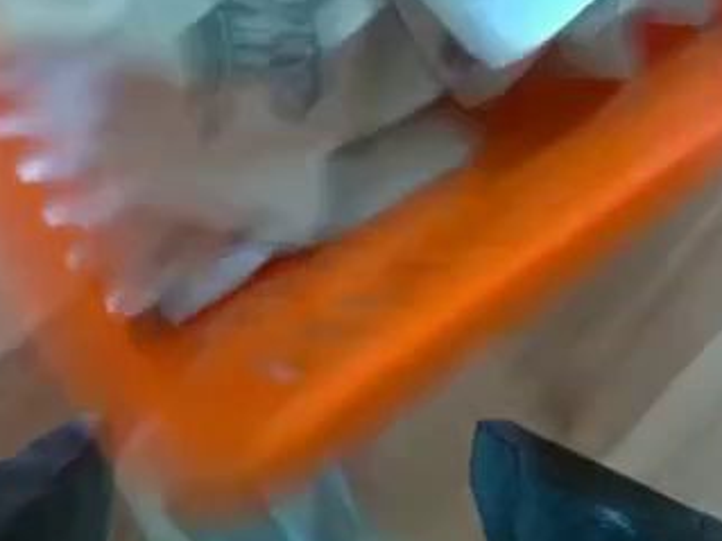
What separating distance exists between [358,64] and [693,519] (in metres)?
0.073

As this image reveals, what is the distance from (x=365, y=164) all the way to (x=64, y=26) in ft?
0.176

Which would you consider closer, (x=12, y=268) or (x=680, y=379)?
(x=12, y=268)

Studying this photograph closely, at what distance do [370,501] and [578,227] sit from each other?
2.66 inches

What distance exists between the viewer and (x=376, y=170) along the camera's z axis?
125mm

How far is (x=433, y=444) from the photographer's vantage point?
0.141 meters

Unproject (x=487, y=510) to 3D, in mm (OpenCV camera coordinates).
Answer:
(17, 34, 104)

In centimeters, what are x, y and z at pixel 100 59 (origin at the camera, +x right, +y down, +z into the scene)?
(-3.3, -2.7, 9.0)

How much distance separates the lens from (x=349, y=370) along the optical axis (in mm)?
74

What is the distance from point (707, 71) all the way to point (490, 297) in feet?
0.210

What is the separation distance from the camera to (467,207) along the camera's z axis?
11.1 centimetres

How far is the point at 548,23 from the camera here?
107 millimetres

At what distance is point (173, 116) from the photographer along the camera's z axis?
101mm

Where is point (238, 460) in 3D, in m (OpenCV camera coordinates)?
(-0.011, 0.018, 0.066)

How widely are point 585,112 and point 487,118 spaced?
0.017m

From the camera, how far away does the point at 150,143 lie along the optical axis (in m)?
0.102

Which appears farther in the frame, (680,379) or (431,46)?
(680,379)

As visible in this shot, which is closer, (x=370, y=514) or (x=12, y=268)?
(x=12, y=268)

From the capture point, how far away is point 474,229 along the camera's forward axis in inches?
3.95

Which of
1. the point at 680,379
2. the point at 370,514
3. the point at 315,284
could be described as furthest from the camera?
the point at 680,379

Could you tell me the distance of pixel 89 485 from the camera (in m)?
0.086

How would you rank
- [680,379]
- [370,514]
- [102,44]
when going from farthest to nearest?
1. [680,379]
2. [370,514]
3. [102,44]
